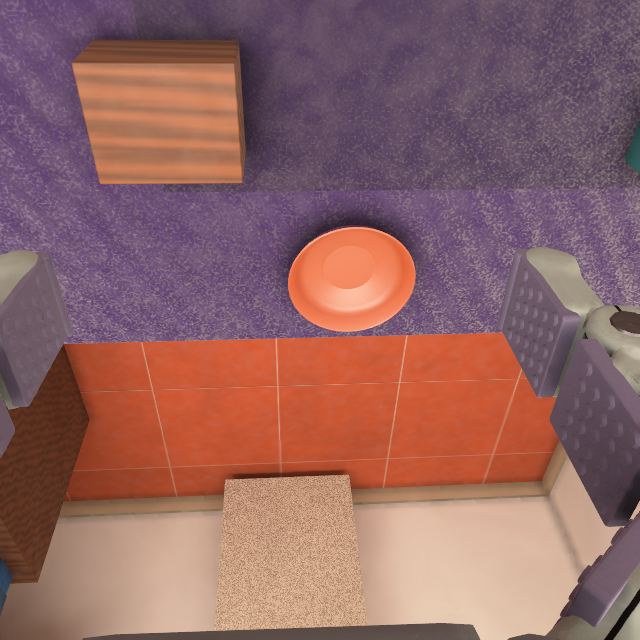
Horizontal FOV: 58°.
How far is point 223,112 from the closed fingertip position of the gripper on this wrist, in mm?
520

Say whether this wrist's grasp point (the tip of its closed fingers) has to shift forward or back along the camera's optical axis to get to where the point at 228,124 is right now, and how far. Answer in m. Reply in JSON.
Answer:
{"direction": "forward", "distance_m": 0.474}

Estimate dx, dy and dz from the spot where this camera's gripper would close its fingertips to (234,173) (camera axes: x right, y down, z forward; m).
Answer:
(-0.088, -0.157, 0.510)

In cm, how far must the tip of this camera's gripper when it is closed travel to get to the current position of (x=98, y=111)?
54.9

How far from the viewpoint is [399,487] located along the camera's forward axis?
227.0cm

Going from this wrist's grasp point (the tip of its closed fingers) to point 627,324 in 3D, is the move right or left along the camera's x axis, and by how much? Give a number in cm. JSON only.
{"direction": "right", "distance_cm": 6.6}

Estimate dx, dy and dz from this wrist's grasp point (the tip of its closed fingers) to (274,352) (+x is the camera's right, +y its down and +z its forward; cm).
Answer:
(-13.2, 10.8, 163.8)

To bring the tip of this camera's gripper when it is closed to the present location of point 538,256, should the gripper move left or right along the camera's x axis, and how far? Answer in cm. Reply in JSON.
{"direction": "right", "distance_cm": 5.7}

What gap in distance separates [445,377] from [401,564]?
0.702 m

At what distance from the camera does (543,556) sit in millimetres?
2076

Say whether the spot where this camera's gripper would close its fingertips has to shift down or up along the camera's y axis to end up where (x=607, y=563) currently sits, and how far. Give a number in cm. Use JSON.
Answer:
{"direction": "down", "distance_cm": 3.8}

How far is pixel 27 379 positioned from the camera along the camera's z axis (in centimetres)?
11.9

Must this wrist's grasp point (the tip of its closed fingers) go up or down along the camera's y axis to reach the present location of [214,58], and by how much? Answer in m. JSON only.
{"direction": "up", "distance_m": 0.258}

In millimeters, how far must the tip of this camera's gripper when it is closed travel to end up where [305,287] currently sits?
708

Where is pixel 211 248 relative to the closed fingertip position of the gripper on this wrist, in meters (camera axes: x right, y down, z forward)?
(-0.145, -0.093, 0.675)

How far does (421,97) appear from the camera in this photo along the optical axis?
2.292ft

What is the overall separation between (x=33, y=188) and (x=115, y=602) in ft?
5.393

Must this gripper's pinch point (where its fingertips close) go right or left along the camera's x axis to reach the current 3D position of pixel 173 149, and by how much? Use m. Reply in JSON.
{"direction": "left", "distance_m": 0.151}

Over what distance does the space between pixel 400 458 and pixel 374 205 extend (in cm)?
154.1

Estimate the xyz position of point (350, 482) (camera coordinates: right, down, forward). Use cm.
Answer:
(11.8, 62.8, 223.0)
